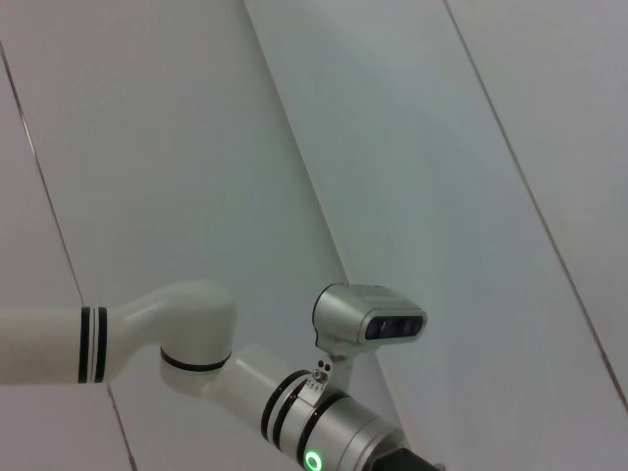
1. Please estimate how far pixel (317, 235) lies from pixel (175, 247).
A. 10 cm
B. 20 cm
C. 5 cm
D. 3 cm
B
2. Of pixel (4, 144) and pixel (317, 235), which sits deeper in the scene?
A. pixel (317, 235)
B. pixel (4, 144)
A
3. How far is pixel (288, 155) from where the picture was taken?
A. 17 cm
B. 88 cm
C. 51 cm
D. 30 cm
B
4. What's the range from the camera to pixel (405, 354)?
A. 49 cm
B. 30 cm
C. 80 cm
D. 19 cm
C
